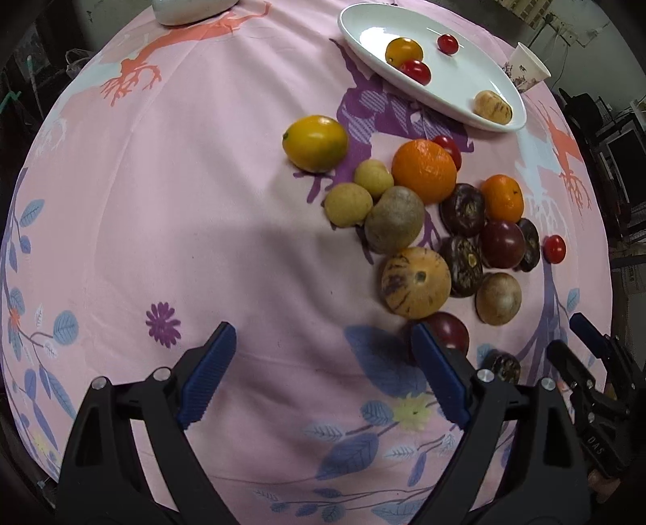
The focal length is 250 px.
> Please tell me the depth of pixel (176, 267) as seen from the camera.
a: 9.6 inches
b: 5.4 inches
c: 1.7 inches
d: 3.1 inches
b
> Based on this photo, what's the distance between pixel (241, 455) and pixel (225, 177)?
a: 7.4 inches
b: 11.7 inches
a
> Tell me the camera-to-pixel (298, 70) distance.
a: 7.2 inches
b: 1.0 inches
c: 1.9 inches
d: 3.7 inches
a
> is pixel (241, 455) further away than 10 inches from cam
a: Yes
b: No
b
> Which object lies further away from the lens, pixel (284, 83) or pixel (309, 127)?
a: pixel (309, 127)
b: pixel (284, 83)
b
